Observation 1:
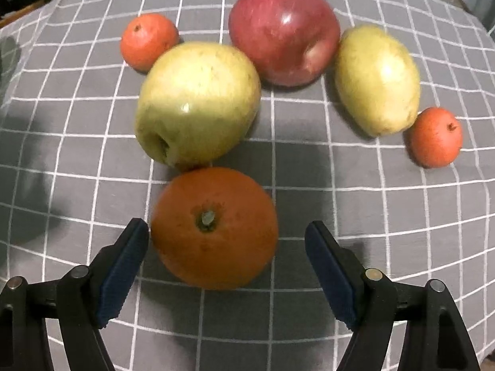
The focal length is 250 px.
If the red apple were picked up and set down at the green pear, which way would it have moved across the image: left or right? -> left
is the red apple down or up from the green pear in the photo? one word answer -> up
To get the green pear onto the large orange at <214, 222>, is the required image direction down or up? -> down
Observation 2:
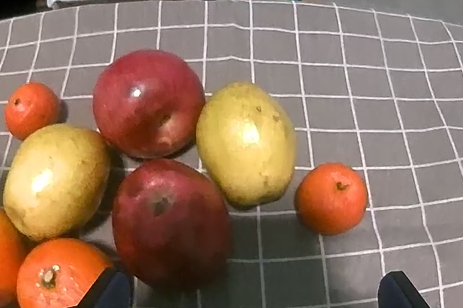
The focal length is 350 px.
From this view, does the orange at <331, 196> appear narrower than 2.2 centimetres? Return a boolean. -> false
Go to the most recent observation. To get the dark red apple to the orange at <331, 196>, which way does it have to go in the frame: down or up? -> down
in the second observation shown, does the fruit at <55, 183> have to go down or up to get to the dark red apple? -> up
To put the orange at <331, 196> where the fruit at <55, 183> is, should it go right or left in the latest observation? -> left
